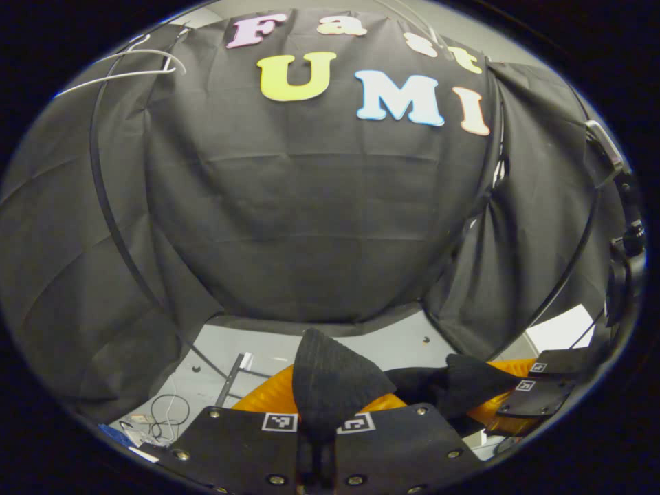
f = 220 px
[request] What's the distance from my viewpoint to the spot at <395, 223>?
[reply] about 0.820 m
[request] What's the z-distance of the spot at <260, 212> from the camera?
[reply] about 0.790 m
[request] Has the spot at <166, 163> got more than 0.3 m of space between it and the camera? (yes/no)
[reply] yes
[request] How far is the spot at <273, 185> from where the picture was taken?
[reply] about 0.748 m
